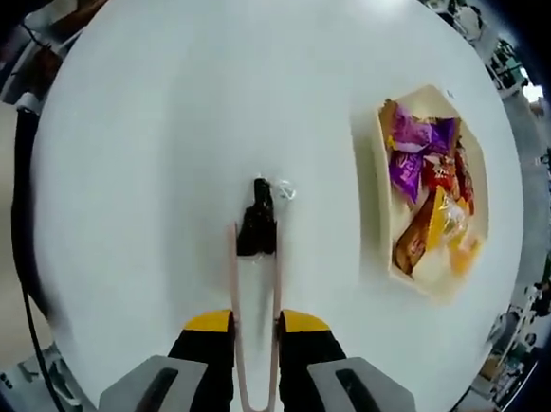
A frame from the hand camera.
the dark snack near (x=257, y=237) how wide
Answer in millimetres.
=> about 20 millimetres
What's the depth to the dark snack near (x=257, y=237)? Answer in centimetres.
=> about 13.0 centimetres
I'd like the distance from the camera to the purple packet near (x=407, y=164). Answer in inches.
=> about 4.6 inches
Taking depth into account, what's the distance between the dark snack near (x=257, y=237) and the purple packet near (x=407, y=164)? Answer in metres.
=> about 0.125 metres
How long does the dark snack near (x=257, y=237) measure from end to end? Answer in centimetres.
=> about 4.9 centimetres
